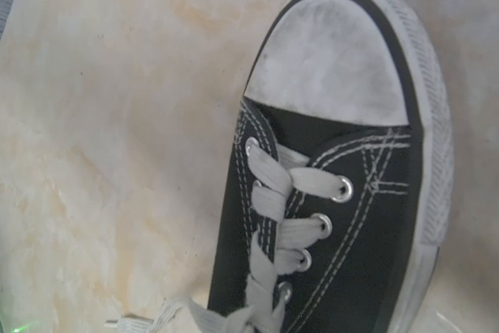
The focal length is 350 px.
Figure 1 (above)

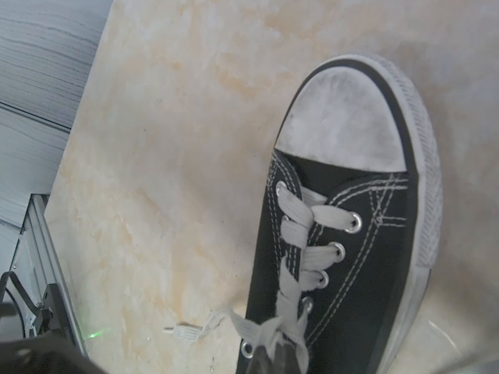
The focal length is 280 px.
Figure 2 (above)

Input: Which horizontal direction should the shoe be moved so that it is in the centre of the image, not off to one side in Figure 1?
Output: Left.
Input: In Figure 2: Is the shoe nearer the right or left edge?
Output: Right.
